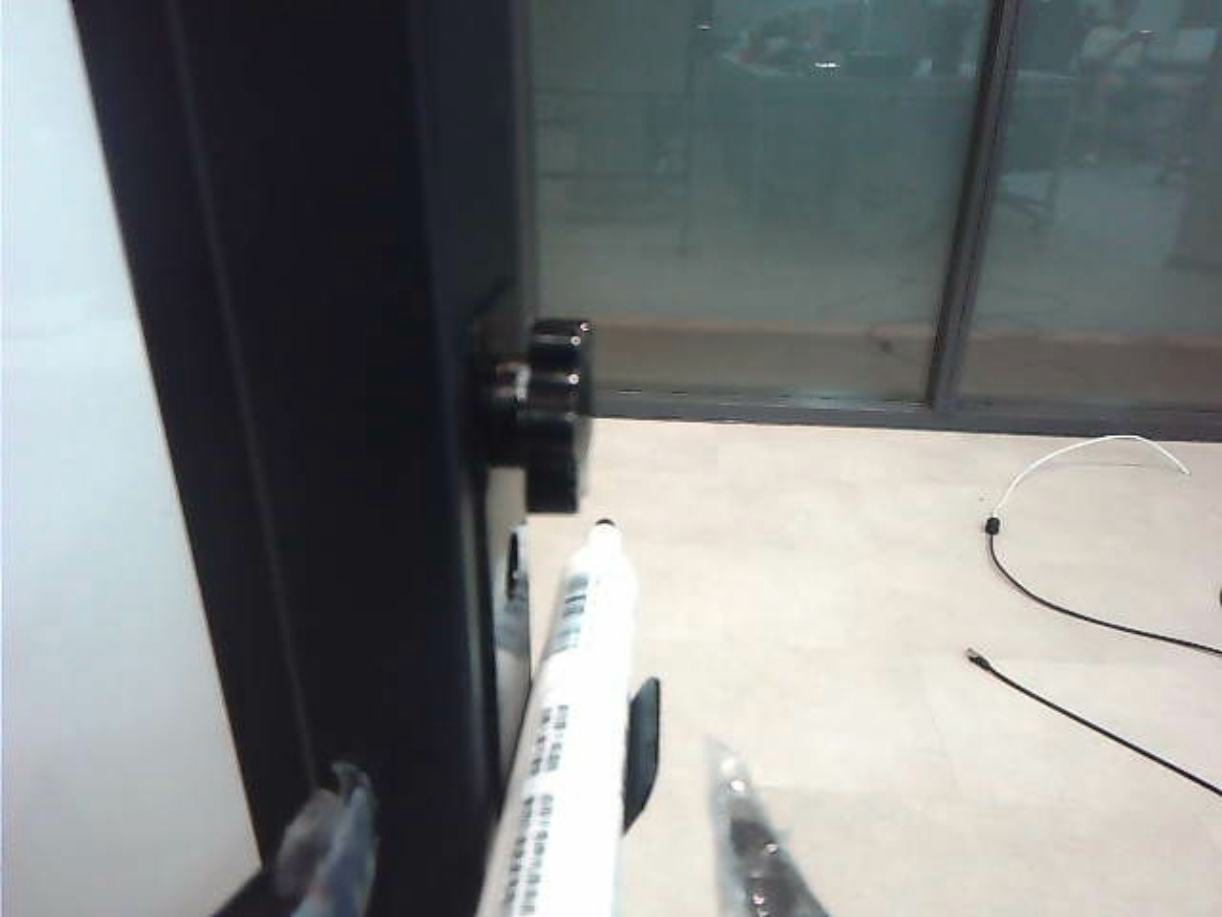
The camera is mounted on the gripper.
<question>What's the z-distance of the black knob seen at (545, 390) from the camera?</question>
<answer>Roughly 8.9 centimeters.</answer>
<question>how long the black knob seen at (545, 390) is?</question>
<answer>Roughly 2.1 centimeters.</answer>
